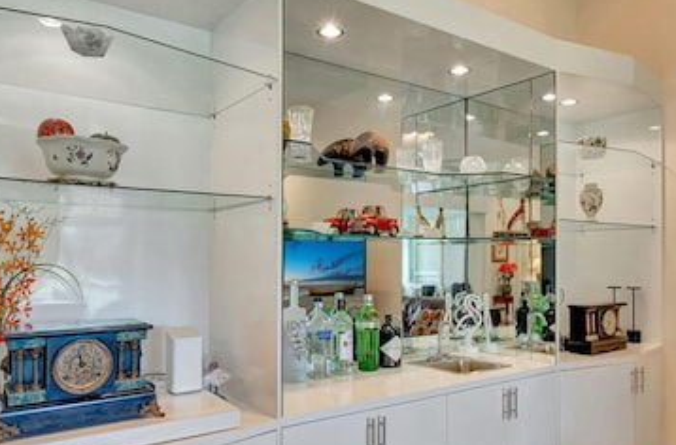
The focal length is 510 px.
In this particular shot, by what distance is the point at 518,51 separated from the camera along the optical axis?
2615 millimetres

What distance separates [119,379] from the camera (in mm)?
1613

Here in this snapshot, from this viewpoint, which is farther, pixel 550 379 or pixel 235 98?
pixel 550 379

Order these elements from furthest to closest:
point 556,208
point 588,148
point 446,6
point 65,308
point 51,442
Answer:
point 588,148
point 556,208
point 446,6
point 65,308
point 51,442

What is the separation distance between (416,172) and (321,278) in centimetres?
79

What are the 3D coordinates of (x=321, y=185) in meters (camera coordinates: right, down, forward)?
(-0.08, -0.17, 2.58)

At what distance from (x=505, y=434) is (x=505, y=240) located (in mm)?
1253

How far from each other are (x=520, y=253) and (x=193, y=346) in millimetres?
2158

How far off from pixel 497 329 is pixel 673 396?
1290mm

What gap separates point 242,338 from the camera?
6.43ft

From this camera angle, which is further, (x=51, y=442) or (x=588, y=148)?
(x=588, y=148)

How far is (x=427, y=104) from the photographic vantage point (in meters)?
3.11

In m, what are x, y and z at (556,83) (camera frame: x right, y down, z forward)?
(1.18, -0.73, 2.79)

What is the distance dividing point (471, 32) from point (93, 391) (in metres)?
2.15

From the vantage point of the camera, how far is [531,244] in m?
3.12

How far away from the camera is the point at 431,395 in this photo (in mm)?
2106

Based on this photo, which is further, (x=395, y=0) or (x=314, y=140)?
(x=314, y=140)

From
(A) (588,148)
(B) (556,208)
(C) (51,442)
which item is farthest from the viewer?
(A) (588,148)

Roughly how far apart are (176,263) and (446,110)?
1908 millimetres

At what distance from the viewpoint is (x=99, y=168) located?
1.72 meters

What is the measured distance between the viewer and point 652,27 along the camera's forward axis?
3611 mm

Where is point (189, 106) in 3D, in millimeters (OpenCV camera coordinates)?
(-620, -478, 2219)

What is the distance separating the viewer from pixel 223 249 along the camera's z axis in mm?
2113
